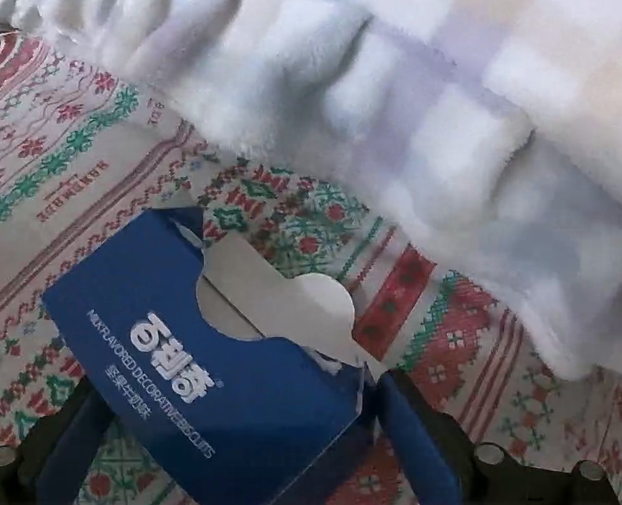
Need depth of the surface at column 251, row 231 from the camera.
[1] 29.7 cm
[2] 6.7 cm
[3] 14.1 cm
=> [3] 14.1 cm
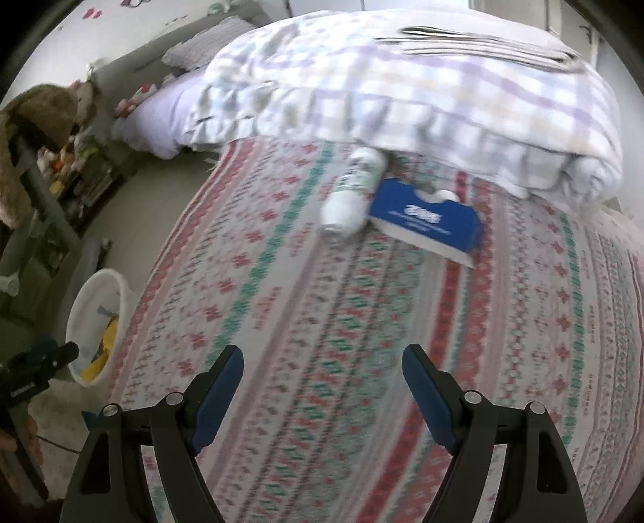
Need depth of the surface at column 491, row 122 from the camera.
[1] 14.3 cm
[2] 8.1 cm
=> [1] 14.3 cm
